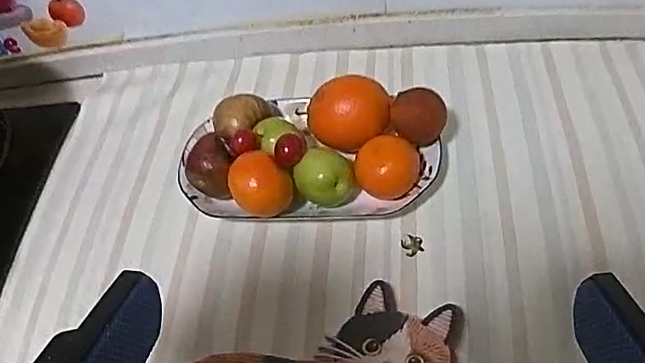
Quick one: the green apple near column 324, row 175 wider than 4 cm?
yes
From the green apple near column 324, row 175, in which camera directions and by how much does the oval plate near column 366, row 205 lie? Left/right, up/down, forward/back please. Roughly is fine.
right: 4 cm, down: 3 cm, forward: 2 cm
